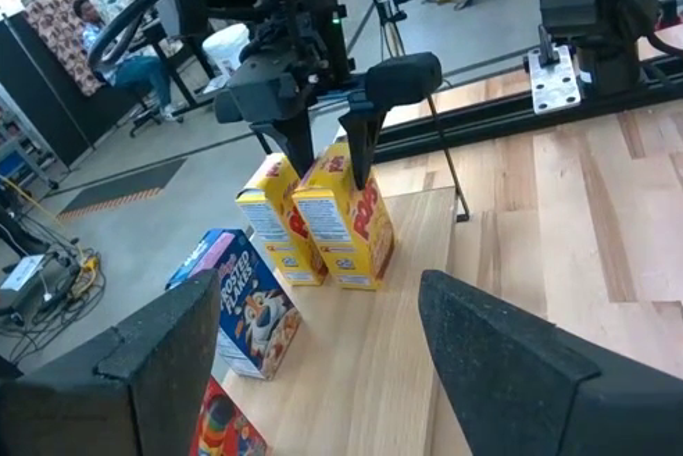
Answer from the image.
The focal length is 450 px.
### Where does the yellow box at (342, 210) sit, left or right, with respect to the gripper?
right

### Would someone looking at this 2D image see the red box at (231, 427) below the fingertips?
yes

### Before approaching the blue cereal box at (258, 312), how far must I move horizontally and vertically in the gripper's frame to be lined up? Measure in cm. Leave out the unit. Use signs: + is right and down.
-3.0, 16.1

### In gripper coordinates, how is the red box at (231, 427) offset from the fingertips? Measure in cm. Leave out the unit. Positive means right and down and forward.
-4.5, 19.5, 14.6

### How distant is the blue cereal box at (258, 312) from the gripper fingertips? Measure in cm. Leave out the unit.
29.1

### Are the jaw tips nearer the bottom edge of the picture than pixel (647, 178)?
yes

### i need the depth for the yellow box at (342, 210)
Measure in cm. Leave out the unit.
37.6

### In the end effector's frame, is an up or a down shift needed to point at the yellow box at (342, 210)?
down

